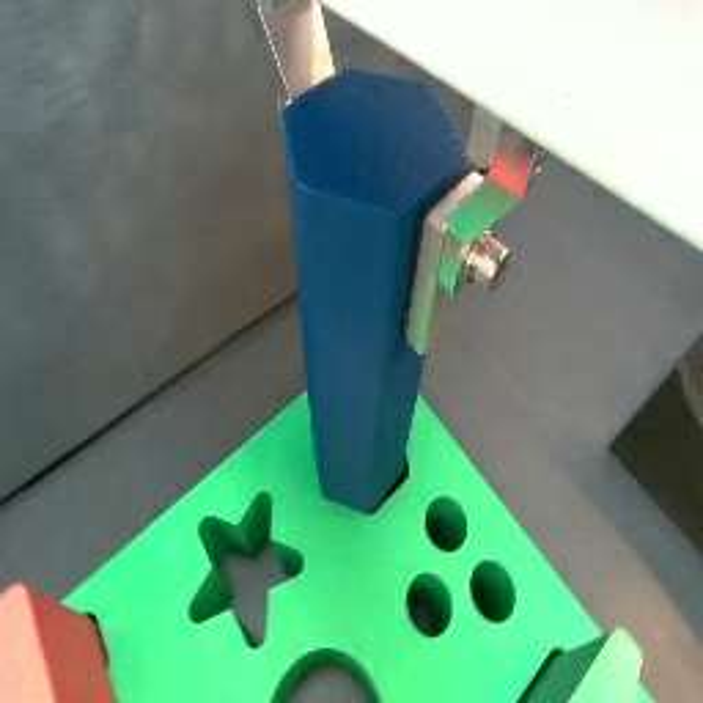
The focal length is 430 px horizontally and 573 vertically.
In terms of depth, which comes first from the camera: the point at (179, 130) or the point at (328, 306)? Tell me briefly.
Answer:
The point at (328, 306) is nearer the lens.
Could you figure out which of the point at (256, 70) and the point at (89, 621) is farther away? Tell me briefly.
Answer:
My answer is the point at (256, 70).
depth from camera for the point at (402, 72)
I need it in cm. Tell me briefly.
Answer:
36.2cm or so.
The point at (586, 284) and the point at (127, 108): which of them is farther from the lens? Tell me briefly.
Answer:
The point at (586, 284), I'd say.
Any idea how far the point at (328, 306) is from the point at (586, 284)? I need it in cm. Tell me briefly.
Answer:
Around 30.7cm.
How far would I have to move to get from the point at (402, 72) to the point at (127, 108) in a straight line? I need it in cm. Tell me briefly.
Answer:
The distance is about 21.6cm.
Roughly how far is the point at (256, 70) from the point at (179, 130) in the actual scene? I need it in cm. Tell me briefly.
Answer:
Straight line: 6.6cm.
